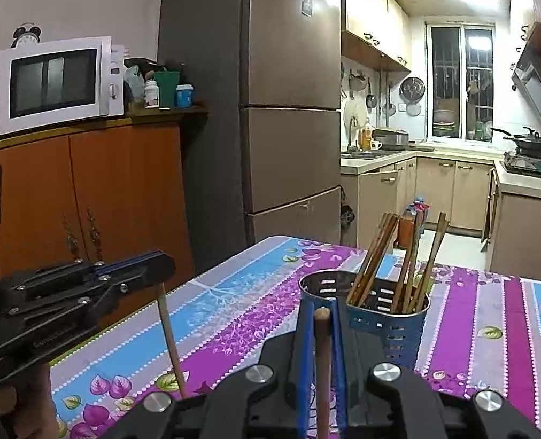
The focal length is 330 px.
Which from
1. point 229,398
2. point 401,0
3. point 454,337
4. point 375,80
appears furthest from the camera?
point 375,80

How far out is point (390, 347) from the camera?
31.1cm

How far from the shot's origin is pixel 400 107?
3.24m

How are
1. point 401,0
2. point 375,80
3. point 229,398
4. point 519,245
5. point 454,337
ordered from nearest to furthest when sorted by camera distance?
1. point 229,398
2. point 454,337
3. point 519,245
4. point 401,0
5. point 375,80

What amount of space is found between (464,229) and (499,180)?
5.176 feet

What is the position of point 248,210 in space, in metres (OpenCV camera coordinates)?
(-0.071, -0.031, 1.080)

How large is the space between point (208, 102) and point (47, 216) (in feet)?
2.16

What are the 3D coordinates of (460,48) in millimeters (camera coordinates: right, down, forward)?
(1954, -1894, 2754)

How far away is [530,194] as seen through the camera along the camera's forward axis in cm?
122.6

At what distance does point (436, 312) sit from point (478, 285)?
153 mm

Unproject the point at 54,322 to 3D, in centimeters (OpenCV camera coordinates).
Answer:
(-10.1, 4.4, 12.0)

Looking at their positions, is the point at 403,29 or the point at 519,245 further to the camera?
the point at 403,29

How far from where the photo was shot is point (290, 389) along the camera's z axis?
70 millimetres

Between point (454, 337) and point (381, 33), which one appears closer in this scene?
point (454, 337)

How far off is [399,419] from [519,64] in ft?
9.15

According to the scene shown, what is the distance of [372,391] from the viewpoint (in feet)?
0.22

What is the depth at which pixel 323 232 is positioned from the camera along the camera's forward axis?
1393mm

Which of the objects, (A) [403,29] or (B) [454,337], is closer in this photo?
(B) [454,337]

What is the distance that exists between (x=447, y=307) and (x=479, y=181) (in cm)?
262.9

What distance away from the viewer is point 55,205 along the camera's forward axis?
0.78m

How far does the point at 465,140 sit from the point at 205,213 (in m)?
3.06

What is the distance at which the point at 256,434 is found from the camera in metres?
0.06

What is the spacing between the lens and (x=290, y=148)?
1.15 metres
